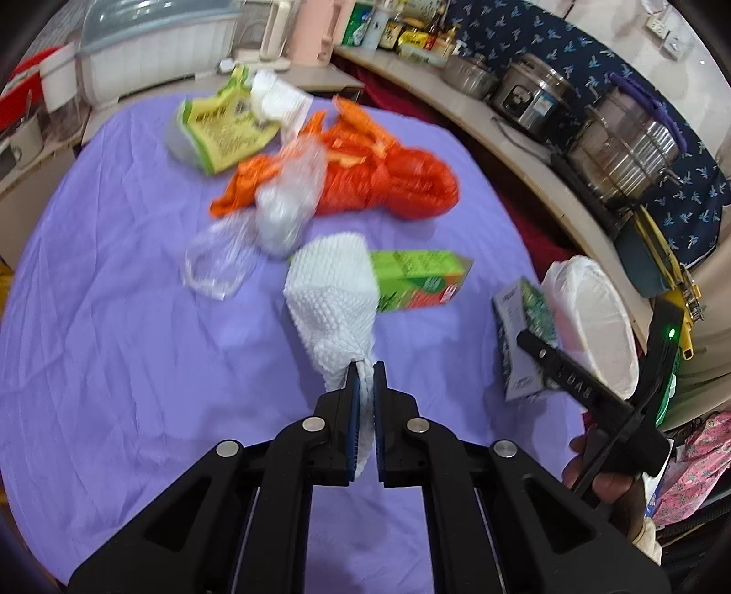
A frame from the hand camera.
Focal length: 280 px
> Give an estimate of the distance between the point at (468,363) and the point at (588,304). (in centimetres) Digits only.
41.0
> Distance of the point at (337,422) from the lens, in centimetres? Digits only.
8.0
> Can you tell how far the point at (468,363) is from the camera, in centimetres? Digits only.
24.4
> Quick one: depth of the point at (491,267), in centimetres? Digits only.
32.4
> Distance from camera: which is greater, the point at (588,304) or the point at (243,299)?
point at (588,304)
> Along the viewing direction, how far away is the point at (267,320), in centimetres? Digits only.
19.9
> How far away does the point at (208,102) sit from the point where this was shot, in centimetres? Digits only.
19.9
